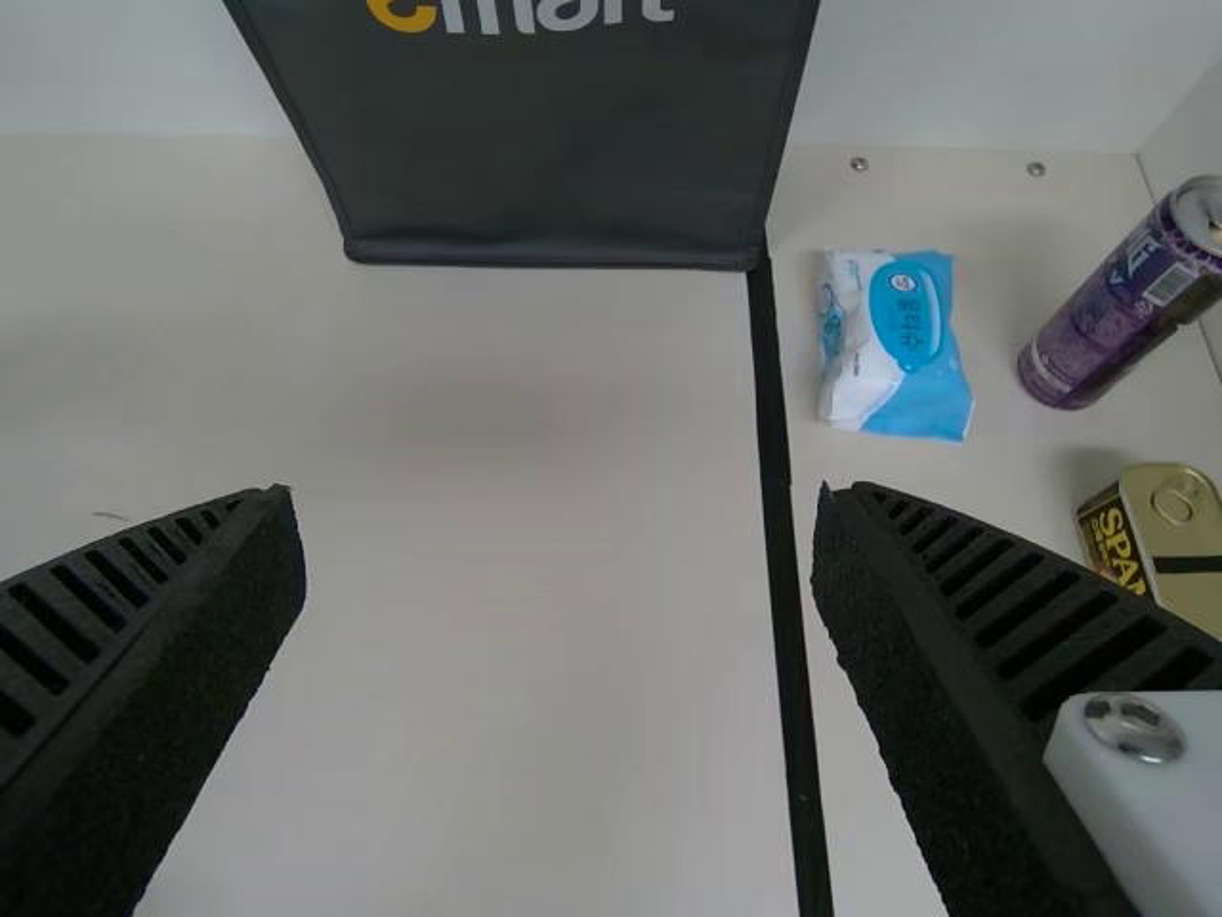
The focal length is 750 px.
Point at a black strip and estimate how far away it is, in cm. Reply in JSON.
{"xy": [766, 344], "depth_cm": 51.4}
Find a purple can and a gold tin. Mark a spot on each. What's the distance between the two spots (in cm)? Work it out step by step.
Purple can: at (1156, 285), depth ≈ 38.9 cm
Gold tin: at (1152, 530), depth ≈ 41.4 cm
Difference in the image plane ≈ 13.2 cm
Depth difference = 41.4 − 38.9 = 2.5 cm
Total distance = √(difference in the image plane² + depth difference²) = √(13.2² + 2.5²) = 13.4 cm
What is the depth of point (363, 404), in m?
0.488
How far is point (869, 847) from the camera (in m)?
0.387
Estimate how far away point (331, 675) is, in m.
0.417
